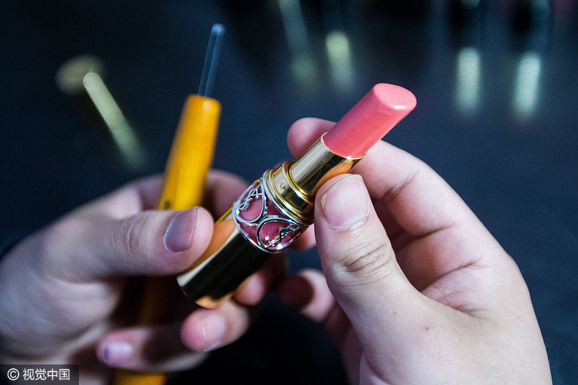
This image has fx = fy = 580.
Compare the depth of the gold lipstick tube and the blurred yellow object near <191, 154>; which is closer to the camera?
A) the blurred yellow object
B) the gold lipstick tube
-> B
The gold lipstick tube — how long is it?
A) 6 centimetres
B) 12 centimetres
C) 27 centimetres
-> A
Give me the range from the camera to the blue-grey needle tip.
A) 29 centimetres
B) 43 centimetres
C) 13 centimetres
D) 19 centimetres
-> D
